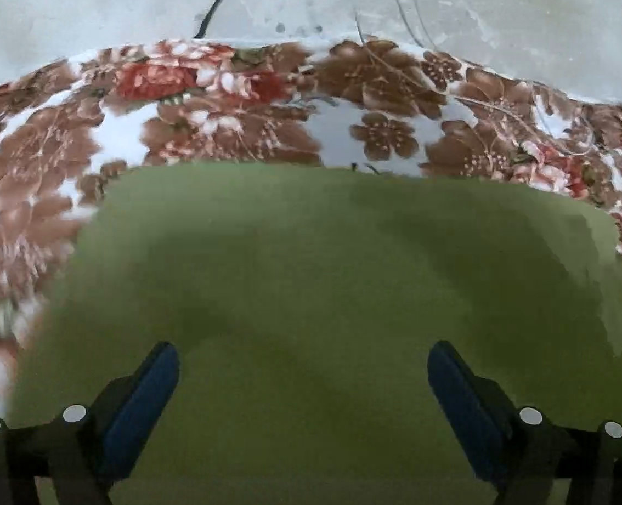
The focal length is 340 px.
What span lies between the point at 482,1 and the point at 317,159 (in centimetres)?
46.9

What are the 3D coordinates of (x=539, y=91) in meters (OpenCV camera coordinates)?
(0.438, -0.307, 0.482)

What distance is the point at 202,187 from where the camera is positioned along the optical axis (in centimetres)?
24.4

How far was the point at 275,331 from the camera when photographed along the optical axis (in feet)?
0.629

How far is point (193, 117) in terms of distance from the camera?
37.5 centimetres

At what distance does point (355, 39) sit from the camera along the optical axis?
0.492 m

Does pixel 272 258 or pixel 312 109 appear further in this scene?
pixel 312 109

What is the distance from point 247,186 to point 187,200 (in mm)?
47

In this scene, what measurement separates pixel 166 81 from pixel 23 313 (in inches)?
14.35

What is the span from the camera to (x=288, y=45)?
48.8 centimetres

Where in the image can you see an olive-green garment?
[324,289]

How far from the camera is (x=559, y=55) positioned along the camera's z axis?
0.480 metres

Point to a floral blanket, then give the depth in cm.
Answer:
(22, 157), 31.2 cm

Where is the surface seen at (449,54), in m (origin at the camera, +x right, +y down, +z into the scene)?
(0.252, -0.357, 0.498)

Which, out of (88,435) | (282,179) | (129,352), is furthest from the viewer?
(282,179)

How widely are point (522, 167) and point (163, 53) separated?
1.913 ft

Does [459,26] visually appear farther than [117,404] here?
Yes

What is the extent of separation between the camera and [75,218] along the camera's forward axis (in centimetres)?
27.2

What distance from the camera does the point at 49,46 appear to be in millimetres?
416
